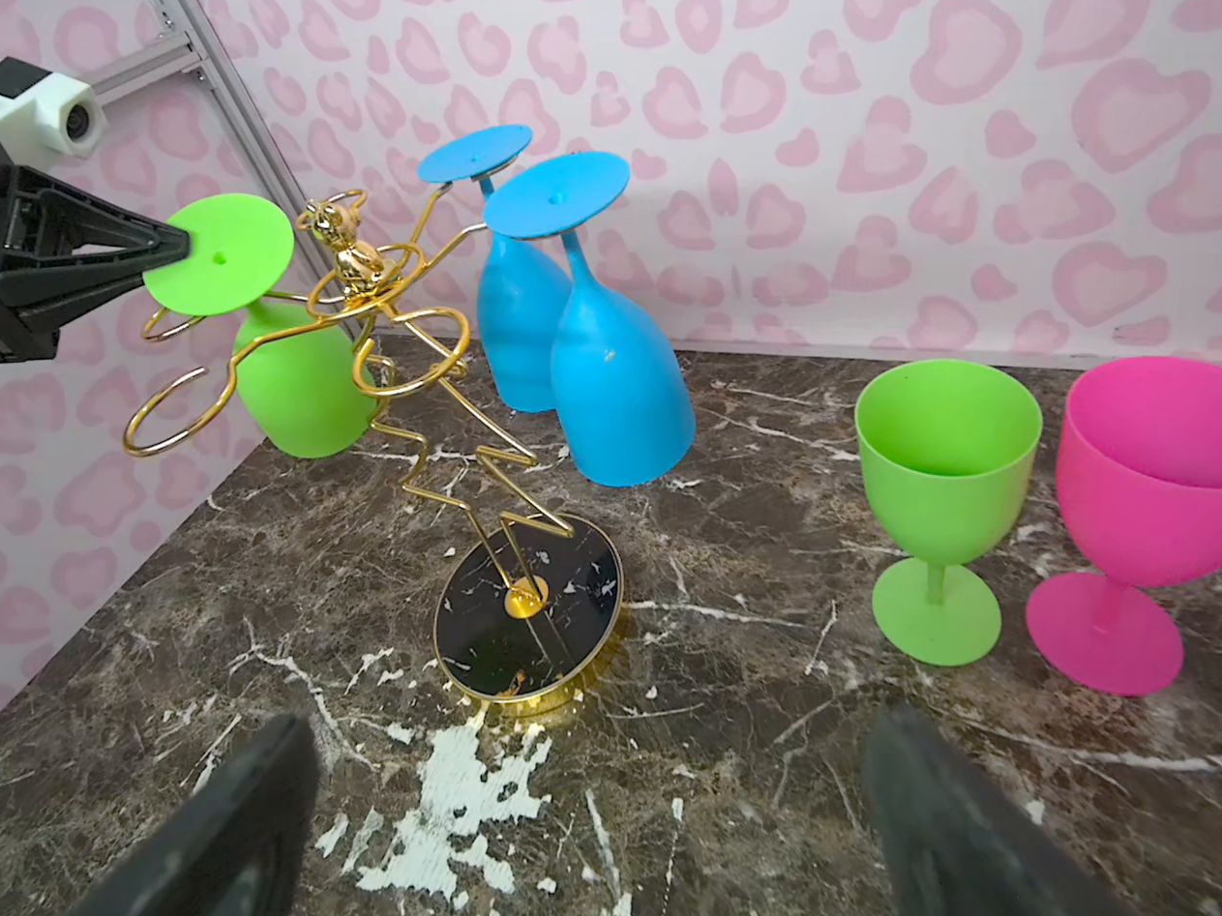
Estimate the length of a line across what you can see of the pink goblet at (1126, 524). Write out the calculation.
Real span ~ 18.4 cm
Edge pixels: (1047, 658), (1221, 368)
Span in the image = sqrt((1221 - 1047)**2 + (658 - 368)**2) = 338 px
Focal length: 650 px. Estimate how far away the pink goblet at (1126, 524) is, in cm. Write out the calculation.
Distance from the camera = focal length * real span / span in the image = 650 * 18.4 / 338 = 35.4 cm
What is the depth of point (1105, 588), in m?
0.39
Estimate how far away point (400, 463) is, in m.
0.71
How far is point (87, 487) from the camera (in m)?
0.72
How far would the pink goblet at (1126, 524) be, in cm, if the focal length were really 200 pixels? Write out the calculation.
Distance from the camera = focal length * real span / span in the image = 200 * 18.4 / 338 = 10.9 cm
